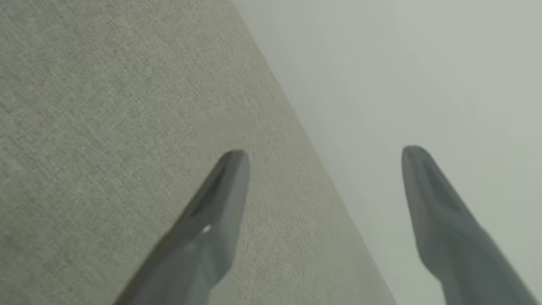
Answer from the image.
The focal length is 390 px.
Checking the spot at column 540, row 236 against the spot at column 395, row 97, the one with less depth is the spot at column 395, row 97.
Of the spot at column 44, row 68 and the spot at column 317, row 293, the lower depth value goes to the spot at column 44, row 68.
The image puts the spot at column 483, row 275 at a depth of 6.3 cm.
The spot at column 395, row 97 and the spot at column 540, row 236 are 45.3 cm apart.
